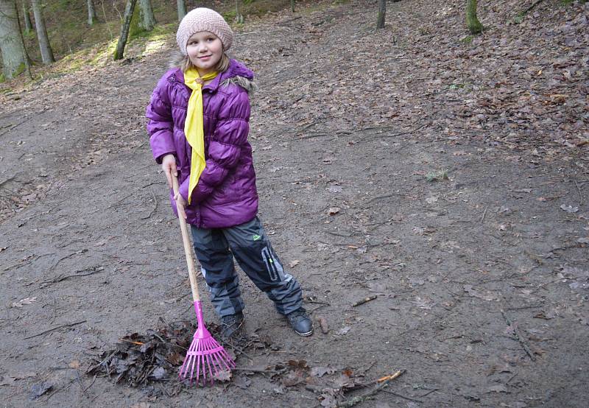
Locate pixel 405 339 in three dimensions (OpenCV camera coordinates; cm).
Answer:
(78, 95, 363)

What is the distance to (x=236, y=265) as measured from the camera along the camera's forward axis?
16.6ft

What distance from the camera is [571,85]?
23.9 feet

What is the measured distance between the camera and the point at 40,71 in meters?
19.5

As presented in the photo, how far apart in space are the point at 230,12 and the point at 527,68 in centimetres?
1643

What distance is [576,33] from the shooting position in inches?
342

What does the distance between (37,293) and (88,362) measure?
5.04 feet

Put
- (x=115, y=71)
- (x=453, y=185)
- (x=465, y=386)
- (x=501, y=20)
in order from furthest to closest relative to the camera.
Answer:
(x=115, y=71) → (x=501, y=20) → (x=453, y=185) → (x=465, y=386)

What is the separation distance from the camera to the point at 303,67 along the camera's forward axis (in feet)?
39.5

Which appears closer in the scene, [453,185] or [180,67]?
[180,67]

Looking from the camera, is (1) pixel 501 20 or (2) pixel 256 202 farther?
(1) pixel 501 20

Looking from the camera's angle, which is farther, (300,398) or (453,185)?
(453,185)

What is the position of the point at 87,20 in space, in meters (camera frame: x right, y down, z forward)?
(-11.78, -10.40, 29.20)

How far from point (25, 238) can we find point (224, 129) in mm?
4322

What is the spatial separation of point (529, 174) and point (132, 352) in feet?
15.1

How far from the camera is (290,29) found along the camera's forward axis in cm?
1678

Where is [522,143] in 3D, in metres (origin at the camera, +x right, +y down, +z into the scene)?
(2.88, -0.77, 6.50)

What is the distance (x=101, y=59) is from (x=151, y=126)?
48.7 feet

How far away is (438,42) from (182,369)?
982 centimetres

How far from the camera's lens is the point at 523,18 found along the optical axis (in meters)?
10.2

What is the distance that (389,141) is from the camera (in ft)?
24.1

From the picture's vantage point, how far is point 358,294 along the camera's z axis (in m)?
4.22

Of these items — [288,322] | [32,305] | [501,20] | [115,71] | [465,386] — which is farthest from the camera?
[115,71]
